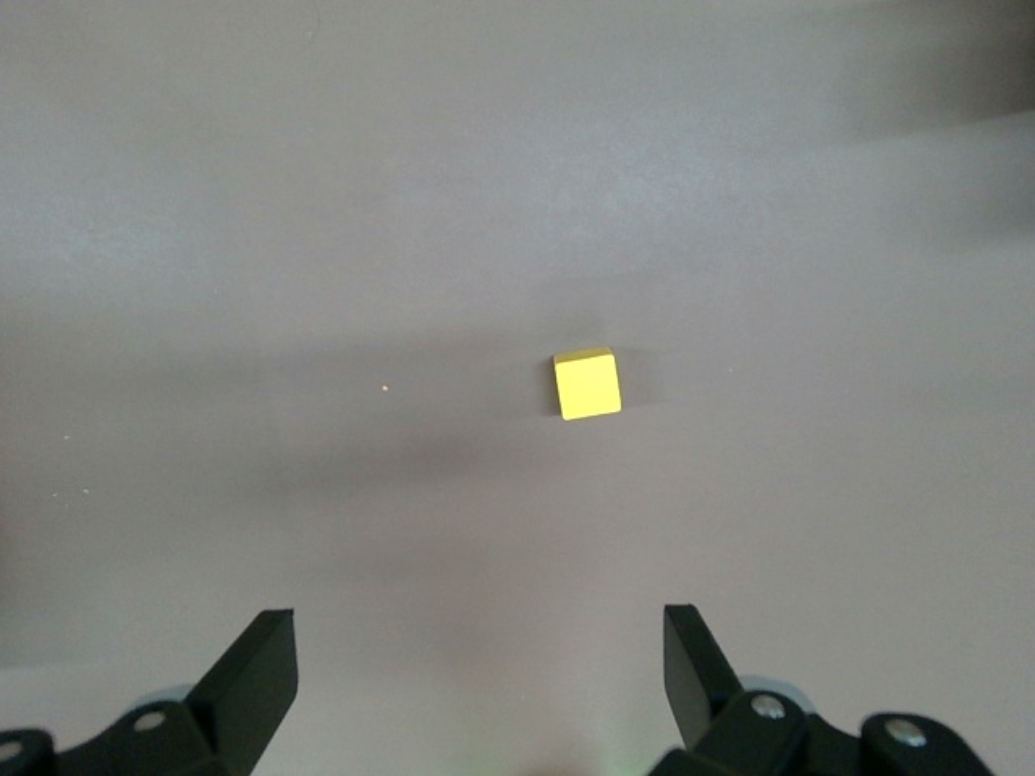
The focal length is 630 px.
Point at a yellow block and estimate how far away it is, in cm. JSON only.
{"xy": [587, 372], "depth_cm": 52.0}
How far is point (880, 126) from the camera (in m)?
0.511
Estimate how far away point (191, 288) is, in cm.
56.0
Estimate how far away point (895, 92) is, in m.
0.505
